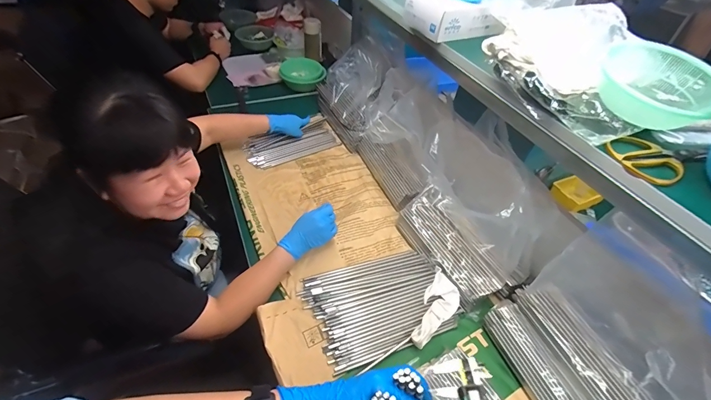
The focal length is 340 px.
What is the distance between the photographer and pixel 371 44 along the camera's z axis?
3.612 ft

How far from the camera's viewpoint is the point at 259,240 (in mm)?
849

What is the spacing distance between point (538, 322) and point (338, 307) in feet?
1.31

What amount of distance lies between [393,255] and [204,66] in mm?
1074

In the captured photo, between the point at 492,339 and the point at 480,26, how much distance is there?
0.66 metres

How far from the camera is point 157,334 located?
2.310ft

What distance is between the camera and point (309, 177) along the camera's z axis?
3.356 ft

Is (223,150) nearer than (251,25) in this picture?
Yes

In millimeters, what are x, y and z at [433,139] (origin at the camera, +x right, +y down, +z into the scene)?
(181, -139, 783)

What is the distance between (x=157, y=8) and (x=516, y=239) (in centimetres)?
151.0

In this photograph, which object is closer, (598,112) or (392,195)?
(598,112)

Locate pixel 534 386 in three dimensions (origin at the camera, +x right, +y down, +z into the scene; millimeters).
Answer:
(337, 351, 636)

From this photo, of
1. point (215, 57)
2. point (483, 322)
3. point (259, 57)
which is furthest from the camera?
point (259, 57)

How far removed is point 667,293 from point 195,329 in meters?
0.81

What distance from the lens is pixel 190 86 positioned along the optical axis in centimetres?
132.6

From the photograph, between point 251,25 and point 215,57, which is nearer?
point 215,57

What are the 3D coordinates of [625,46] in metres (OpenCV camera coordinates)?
(0.428, -0.245, 0.537)

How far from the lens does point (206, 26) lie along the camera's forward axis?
1547mm

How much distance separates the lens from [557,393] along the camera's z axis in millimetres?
608

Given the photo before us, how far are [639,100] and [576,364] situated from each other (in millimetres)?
454

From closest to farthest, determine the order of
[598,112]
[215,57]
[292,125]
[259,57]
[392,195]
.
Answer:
1. [598,112]
2. [392,195]
3. [292,125]
4. [215,57]
5. [259,57]

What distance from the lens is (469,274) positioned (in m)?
0.75

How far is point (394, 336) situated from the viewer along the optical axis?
2.267 feet
